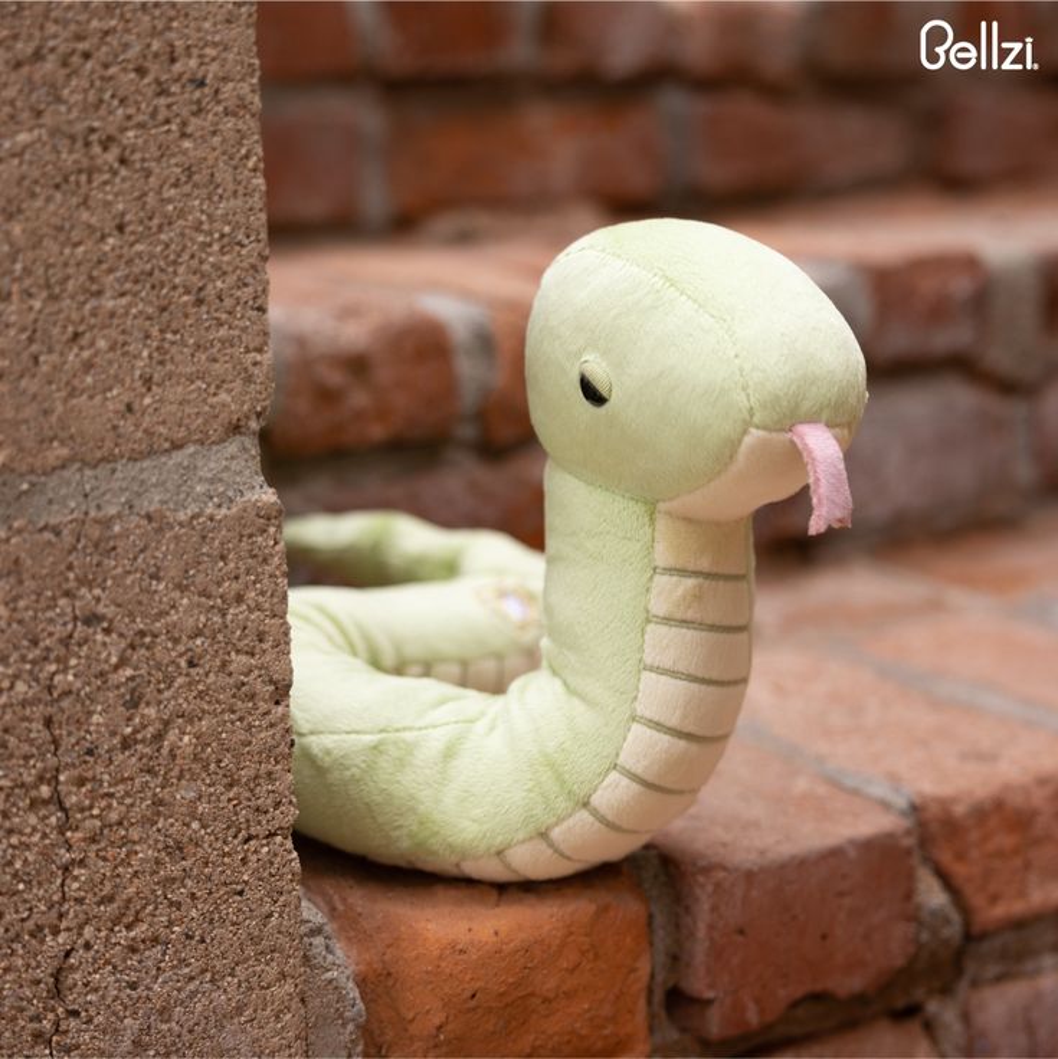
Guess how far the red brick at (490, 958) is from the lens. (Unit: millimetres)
The camera is 716 millimetres from the red brick at (490, 958).
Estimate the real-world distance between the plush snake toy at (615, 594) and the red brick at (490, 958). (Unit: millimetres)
roughly 112 millimetres
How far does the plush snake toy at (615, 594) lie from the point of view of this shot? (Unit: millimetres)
About 693 millimetres from the camera.
